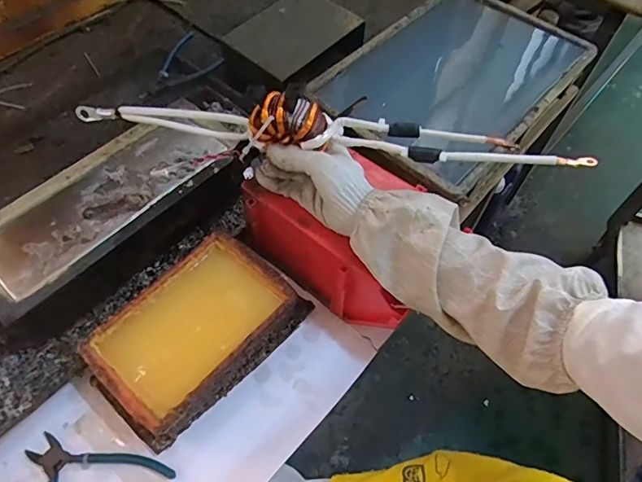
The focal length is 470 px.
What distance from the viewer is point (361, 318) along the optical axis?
0.549 meters

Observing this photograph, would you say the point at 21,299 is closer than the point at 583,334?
No

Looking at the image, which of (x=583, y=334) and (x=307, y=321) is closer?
(x=583, y=334)

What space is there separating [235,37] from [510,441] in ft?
3.935

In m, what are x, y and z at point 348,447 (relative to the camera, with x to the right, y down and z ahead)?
(0.072, 0.538, 1.215)

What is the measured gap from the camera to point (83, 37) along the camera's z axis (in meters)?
0.882

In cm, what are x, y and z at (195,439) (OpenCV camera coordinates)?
(-13.2, 20.8, 49.0)

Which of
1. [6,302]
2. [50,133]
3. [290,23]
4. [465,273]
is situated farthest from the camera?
[290,23]

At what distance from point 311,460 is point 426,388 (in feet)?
1.229

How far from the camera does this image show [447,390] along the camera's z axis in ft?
4.277

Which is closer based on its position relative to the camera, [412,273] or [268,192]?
[412,273]

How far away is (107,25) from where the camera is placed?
0.905 metres

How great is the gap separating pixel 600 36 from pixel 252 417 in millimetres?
1232

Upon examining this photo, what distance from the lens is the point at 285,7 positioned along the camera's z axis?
2.649 feet

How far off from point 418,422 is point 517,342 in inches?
37.40

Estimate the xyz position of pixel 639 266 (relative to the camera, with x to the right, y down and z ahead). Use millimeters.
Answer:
(940, 76, 1378)

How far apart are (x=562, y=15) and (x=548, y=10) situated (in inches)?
5.51

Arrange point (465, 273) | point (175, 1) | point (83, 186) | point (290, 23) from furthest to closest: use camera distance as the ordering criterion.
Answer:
1. point (175, 1)
2. point (290, 23)
3. point (83, 186)
4. point (465, 273)

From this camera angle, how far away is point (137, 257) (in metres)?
0.586

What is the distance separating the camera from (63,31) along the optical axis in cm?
88.5

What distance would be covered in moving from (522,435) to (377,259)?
1.053 meters

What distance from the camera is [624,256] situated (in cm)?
137.3

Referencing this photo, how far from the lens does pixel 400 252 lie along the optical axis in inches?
17.79
